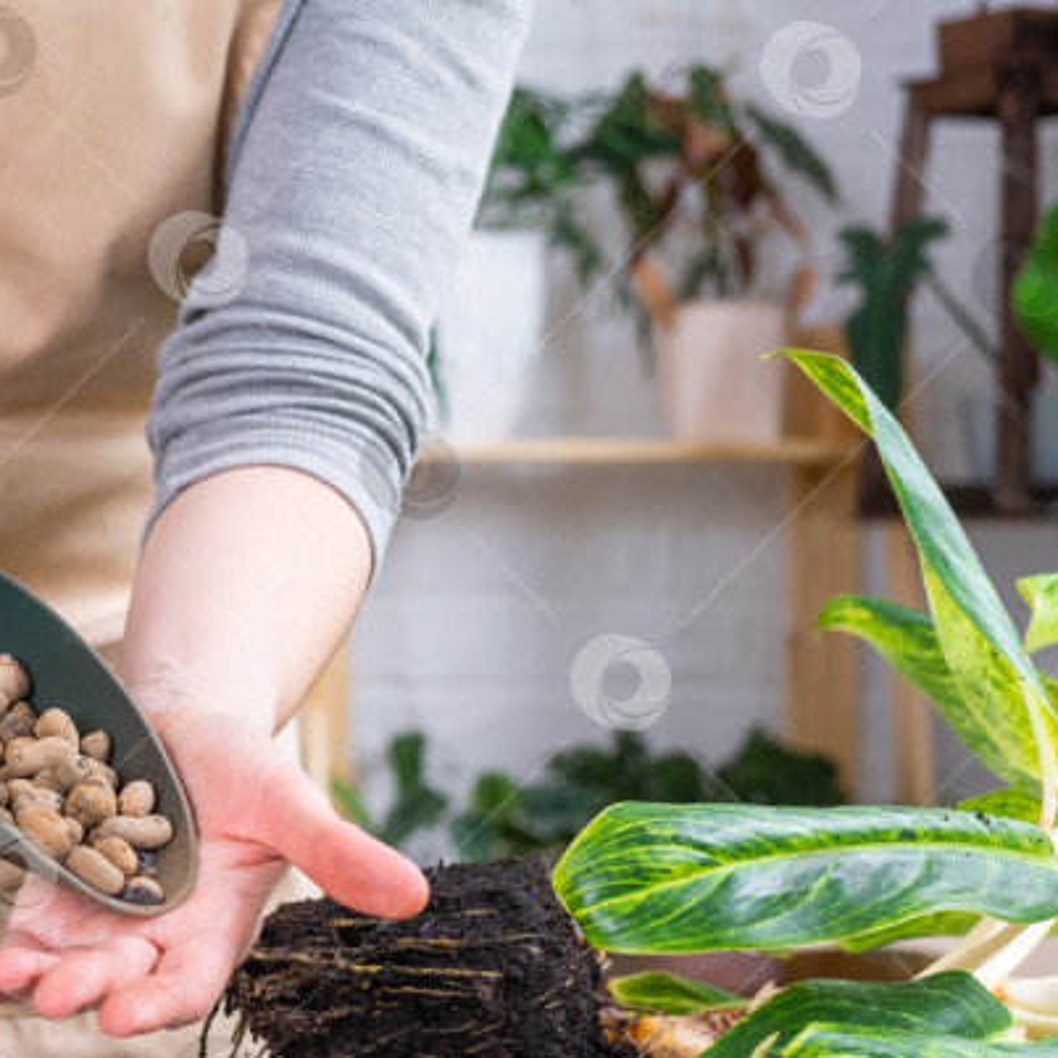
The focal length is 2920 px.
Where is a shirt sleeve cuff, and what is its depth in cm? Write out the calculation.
Position in the image: (293, 451)
Edges: (167, 443), (403, 480)
Size in pixels = √((403 − 167)² + (480 − 443)²) = 239 px
True size ≈ 9.7 cm
Distance = focal length × true size ÷ size in pixels = 2920 × 9.7 ÷ 239 = 118.5 cm
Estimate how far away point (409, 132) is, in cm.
122.3
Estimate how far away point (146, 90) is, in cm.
126.5
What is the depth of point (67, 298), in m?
1.292
